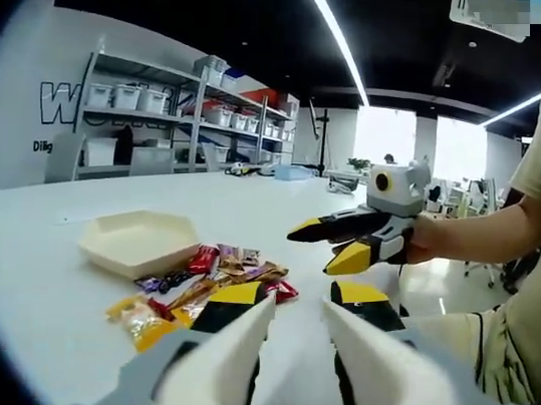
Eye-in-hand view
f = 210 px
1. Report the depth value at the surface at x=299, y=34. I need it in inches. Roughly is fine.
95 in
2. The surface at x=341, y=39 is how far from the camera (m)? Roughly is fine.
2.05 m
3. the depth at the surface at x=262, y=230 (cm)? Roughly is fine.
45 cm
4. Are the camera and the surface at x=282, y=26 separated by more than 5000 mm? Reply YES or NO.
NO
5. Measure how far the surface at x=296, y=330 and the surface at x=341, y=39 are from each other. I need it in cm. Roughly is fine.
306 cm
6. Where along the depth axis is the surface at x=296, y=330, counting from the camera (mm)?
178 mm
